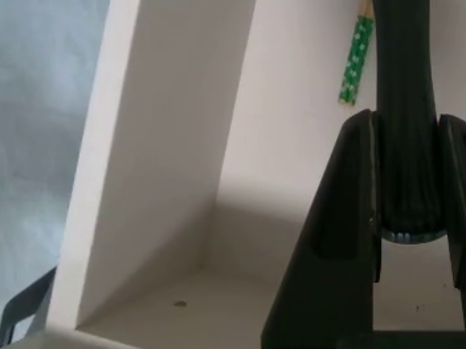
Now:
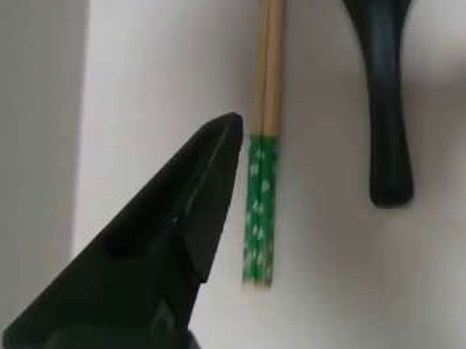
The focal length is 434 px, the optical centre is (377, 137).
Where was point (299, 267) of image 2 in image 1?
[369, 102]
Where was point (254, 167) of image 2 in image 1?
[355, 35]
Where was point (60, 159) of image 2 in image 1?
[245, 7]
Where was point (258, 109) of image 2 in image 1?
[363, 1]
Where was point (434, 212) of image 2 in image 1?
[458, 85]
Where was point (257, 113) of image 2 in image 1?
[362, 3]
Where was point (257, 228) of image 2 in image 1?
[350, 72]
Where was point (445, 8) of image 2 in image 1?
out of view
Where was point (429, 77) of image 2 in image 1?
out of view
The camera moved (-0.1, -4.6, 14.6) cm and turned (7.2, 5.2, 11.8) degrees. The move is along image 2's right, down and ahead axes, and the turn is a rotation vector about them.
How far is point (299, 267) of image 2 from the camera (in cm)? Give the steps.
Match in image 1: (369, 102)
Lens distortion: small
Corrected for the turn = (369, 102) rotated by (-7.2, -5.2, -11.8) degrees = (328, 163)
Disparity in y = 163 - 267 = -104 px
Pixels from centre = 163 - 137 = 26 px
Depth = (focal length × move down - pixels from centre × move ahead) / disparity = (434 × (-4.6) - 26 × 14.6) / (-104) = (-1996.4 - 379.6) / (-104) = -2376 / (-104) = 22.8 cm
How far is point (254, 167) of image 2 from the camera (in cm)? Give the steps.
Match in image 1: (355, 35)
Lens distortion: small
Corrected for the turn = (355, 35) rotated by (-7.2, -5.2, -11.8) degrees = (302, 101)
Disparity in y = 101 - 167 = -66 px
Pixels from centre = 101 - 137 = -36 px
Depth = (focal length × move down - pixels from centre × move ahead) / disparity = (434 × (-4.6) - (-36) × 14.6) / (-66) = (-1996.4 - (-525.6)) / (-66) = -1470.8 / (-66) = 22.3 cm
